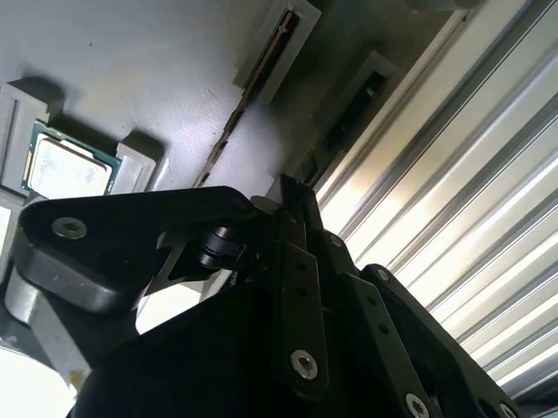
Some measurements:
(1) what depth is point [296, 272] at
Solution: In this image, the depth of point [296, 272] is roughly 3.4 in.
(2) How much is the distance from point [196, 91] to point [211, 235]?
Solution: The distance from point [196, 91] to point [211, 235] is 2.8 in.
(3) In this picture, how far from the camera is point [357, 77]?
Solution: Looking through the camera, point [357, 77] is about 4.8 in away.
(4) Check whether the distance from the camera to point [273, 138] is below 10 in.
Solution: yes
(5) Give me the depth of point [211, 235].
Solution: The distance between the lens and point [211, 235] is 4.2 in.
(6) Which object has the greater depth, point [279, 193] or point [397, 276]?
Solution: Measured from the camera, the farther of point [279, 193] and point [397, 276] is point [397, 276].
